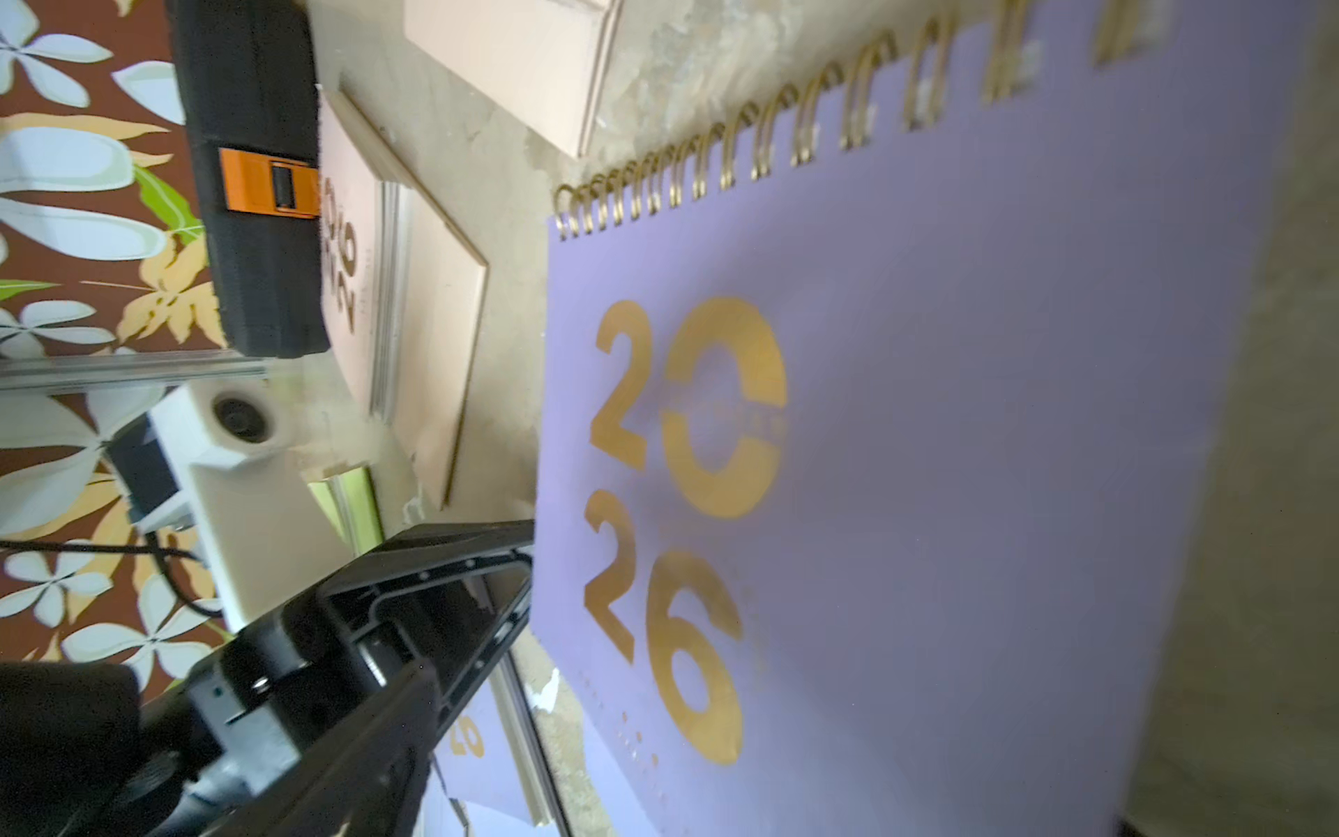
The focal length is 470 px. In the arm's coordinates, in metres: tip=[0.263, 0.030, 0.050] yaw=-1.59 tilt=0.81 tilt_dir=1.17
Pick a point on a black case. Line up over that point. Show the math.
Black case: pixel (239, 42)
Where the gripper would land: (779, 601)
Error right in the picture: about -0.382 m
Error up in the picture: about 0.232 m
Picture right, in the arm's axes = (cos(yaw), sin(yaw)) = (cos(-1.59), sin(-1.59)) = (-0.019, -1.000)
Picture up, in the arm's axes = (-sin(yaw), cos(yaw)) = (1.000, -0.019)
Move = error right * picture right + error up * picture up = -0.382 * (-0.019, -1.000) + 0.232 * (1.000, -0.019) = (0.239, 0.378) m
Goal = tip + move = (0.263, 0.030) + (0.239, 0.378) = (0.502, 0.408) m
Length of the move = sqrt(0.239^2 + 0.378^2) = 0.447 m
Lined up already (within 0.02 m)? 0.447 >= 0.02, so no
